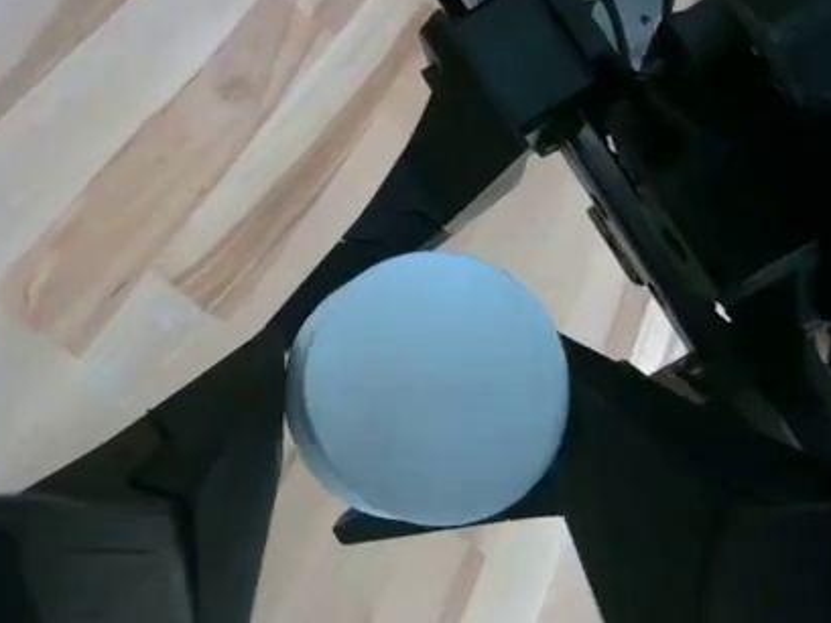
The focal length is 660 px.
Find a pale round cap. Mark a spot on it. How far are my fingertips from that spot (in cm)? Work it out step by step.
Where the fingertips would meet: pixel (424, 365), depth ≈ 10.9 cm
Pale round cap: pixel (425, 386), depth ≈ 8.8 cm
Ahead = object depth − fingertip depth = 8.8 − 10.9 = -2.1 cm
Right of the fingertips ≈ -0.2 cm
Down from the fingertips ≈ -0.1 cm
Distance = √(ahead² + right² + down²) = √((-2.1)² + (-0.2)² + (-0.1)²) = 2.1 cm
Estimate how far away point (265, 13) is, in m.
0.346
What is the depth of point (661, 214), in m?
0.101
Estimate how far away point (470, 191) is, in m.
0.115
